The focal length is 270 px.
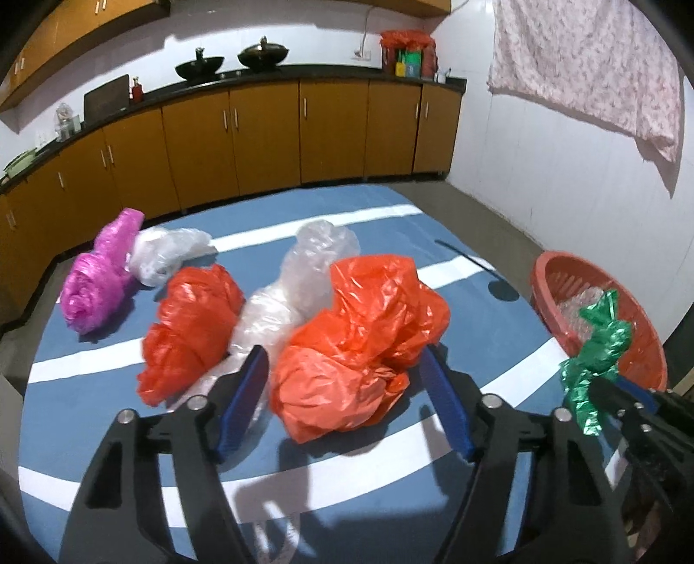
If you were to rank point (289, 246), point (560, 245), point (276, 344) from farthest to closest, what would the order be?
point (560, 245), point (289, 246), point (276, 344)

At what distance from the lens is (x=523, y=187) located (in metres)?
1.273

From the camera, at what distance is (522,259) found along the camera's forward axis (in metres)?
1.159

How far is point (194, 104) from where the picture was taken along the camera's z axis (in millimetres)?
976

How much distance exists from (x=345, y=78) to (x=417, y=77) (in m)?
0.670

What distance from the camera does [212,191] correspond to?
1335mm

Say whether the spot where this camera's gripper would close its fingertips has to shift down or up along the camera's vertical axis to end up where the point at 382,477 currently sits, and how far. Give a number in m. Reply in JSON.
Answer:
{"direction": "down", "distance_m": 0.075}

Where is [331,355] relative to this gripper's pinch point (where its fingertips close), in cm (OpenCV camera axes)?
(-0.6, -0.3, -1.4)

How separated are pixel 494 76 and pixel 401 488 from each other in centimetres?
193.3

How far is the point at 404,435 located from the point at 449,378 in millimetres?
79

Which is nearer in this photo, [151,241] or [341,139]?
[151,241]

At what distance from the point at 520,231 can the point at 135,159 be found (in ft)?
7.554

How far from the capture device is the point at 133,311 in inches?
8.00

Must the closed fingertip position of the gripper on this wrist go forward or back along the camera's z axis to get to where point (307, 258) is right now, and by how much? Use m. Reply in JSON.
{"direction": "forward", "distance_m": 0.034}

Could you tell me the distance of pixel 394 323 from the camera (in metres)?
0.129

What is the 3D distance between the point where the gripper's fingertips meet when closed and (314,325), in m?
0.022

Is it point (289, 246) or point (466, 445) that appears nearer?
point (466, 445)

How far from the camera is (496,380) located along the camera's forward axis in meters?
0.164

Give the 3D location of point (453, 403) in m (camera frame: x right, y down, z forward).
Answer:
(0.035, 0.039, 0.076)

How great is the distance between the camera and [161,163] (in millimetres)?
1089

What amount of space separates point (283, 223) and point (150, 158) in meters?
1.361

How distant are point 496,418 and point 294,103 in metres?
1.551

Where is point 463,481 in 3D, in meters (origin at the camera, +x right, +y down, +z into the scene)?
(0.069, 0.116, 0.113)

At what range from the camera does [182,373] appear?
123 mm

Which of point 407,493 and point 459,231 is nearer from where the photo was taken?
point 407,493

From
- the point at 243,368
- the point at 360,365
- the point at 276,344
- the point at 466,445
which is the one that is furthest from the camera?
the point at 276,344

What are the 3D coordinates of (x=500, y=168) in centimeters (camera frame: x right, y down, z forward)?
(99.4, -74.0, 138.7)
